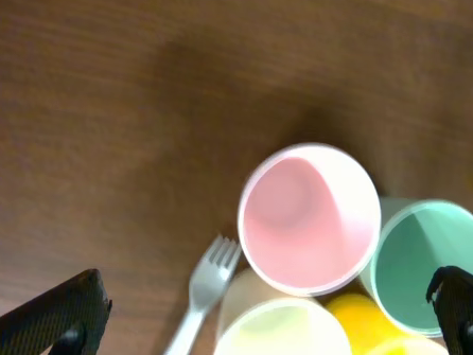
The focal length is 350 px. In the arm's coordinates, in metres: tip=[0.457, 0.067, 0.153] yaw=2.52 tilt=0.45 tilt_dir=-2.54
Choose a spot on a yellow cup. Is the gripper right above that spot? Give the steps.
Yellow cup: at (371, 332)
Where the gripper would land: (237, 202)
Error right in the image ≈ 0.077 m
Error up in the image ≈ -0.069 m
Image right, in the arm's axes = (cos(yaw), sin(yaw)) = (cos(2.52), sin(2.52)) = (-0.813, 0.582)
Image up, in the arm's axes = (-sin(yaw), cos(yaw)) = (-0.582, -0.813)
Move = error right × image right + error up × image up = 0.077 × (-0.813, 0.582) + (-0.069) × (-0.582, -0.813) = (-0.022, 0.101) m
New position = tip + move = (0.457, 0.067) + (-0.022, 0.101) = (0.435, 0.168) m
Length of the move = √((-0.022)² + 0.101²) = 0.103 m
Lined up (within 0.02 m)? 0.103 ≥ 0.02, so no
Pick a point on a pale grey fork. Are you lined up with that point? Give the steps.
Pale grey fork: at (213, 271)
Where the gripper would land: (237, 202)
Error right in the image ≈ -0.017 m
Error up in the image ≈ -0.049 m
Image right, in the arm's axes = (cos(yaw), sin(yaw)) = (cos(2.52), sin(2.52)) = (-0.813, 0.582)
Image up, in the arm's axes = (-sin(yaw), cos(yaw)) = (-0.582, -0.813)
Move = error right × image right + error up × image up = -0.017 × (-0.813, 0.582) + (-0.049) × (-0.582, -0.813) = (0.042, 0.030) m
New position = tip + move = (0.457, 0.067) + (0.042, 0.030) = (0.499, 0.097) m
Length of the move = √(0.042² + 0.030²) = 0.052 m
Lined up (within 0.02 m)? 0.052 ≥ 0.02, so no
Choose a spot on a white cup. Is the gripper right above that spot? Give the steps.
White cup: at (281, 333)
Where the gripper would land: (237, 202)
Error right in the image ≈ 0.031 m
Error up in the image ≈ -0.092 m
Image right, in the arm's axes = (cos(yaw), sin(yaw)) = (cos(2.52), sin(2.52)) = (-0.813, 0.582)
Image up, in the arm's axes = (-sin(yaw), cos(yaw)) = (-0.582, -0.813)
Move = error right × image right + error up × image up = 0.031 × (-0.813, 0.582) + (-0.092) × (-0.582, -0.813) = (0.028, 0.093) m
New position = tip + move = (0.457, 0.067) + (0.028, 0.093) = (0.485, 0.160) m
Length of the move = √(0.028² + 0.093²) = 0.097 m
Lined up (within 0.02 m)? 0.097 ≥ 0.02, so no
